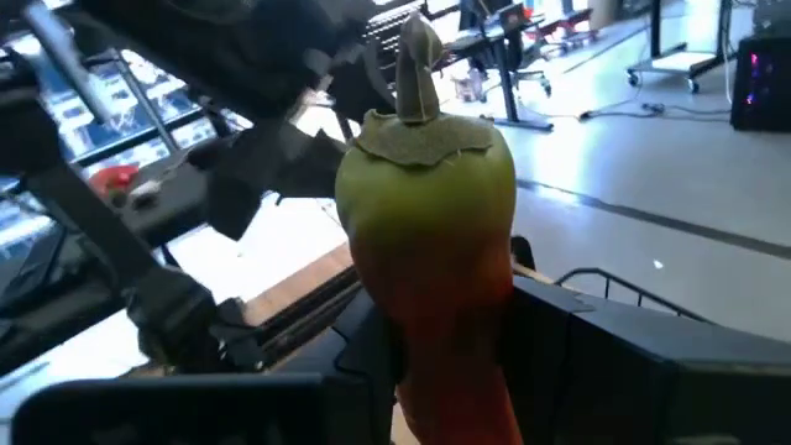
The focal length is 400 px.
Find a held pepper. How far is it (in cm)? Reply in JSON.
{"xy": [433, 249], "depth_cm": 7.2}
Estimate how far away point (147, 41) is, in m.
0.24
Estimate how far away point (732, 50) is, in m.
2.94
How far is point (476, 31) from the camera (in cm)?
279.1
